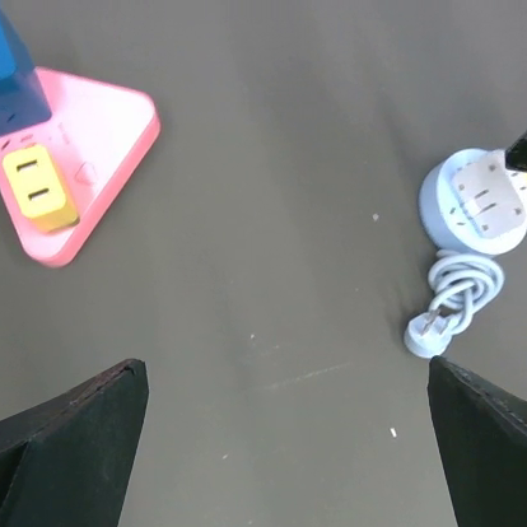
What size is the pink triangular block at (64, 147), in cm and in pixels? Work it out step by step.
Physical span ~ 11.7 cm
Edge pixels: (13, 222), (108, 85)
Apparent span = sqrt((108 - 13)**2 + (222 - 85)**2) = 167 px
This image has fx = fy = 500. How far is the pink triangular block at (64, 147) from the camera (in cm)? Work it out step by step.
Distance from the camera = focal length * physical span / apparent span = 500 * 11.7 / 167 = 35.0 cm
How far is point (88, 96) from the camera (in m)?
0.345
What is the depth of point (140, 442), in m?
0.357
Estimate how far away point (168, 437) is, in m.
0.364
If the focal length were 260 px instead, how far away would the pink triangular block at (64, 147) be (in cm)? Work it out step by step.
Distance from the camera = focal length * physical span / apparent span = 260 * 11.7 / 167 = 18.2 cm
